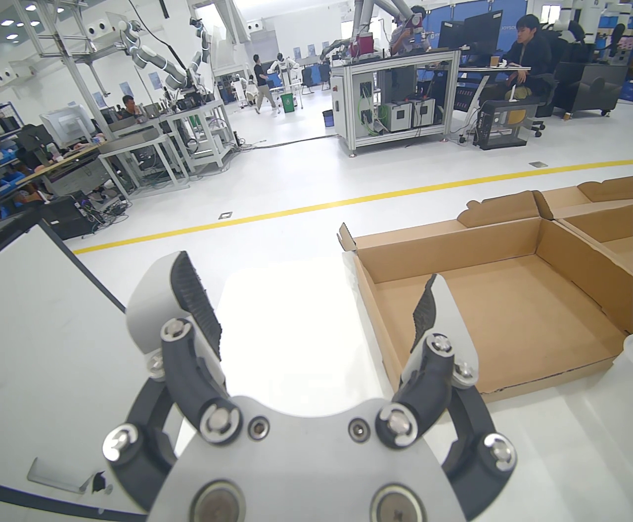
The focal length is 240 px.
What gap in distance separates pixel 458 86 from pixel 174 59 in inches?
158.30

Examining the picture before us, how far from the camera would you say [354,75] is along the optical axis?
8.126 feet

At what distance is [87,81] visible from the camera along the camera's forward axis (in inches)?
129.45

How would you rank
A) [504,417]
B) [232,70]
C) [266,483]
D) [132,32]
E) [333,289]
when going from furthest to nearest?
[232,70] > [132,32] > [333,289] > [504,417] > [266,483]

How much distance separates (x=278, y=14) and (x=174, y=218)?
6.09 m

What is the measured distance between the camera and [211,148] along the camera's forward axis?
3.37 m

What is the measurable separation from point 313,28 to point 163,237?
6.24 metres

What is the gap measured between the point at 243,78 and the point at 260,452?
8288 millimetres

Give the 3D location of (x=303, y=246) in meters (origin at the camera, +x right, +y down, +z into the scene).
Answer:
(-0.033, -0.123, 1.724)

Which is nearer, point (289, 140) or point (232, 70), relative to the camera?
point (289, 140)

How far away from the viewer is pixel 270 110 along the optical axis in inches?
245.04

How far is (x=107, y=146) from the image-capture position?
3054mm

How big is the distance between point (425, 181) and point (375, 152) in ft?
3.15

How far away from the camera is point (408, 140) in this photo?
297.7 centimetres

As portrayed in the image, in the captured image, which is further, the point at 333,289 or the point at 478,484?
the point at 333,289

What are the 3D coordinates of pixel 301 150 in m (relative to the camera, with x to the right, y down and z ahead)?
(-0.097, -1.688, 3.477)

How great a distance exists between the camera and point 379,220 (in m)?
1.78

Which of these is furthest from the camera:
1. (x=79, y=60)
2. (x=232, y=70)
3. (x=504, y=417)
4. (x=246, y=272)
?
(x=232, y=70)

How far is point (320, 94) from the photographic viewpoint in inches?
243.31

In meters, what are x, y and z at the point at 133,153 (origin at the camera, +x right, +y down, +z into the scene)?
(-2.798, -1.759, 3.637)

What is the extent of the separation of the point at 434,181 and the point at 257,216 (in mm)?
1649

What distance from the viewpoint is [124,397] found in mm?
503

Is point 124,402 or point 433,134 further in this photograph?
point 433,134
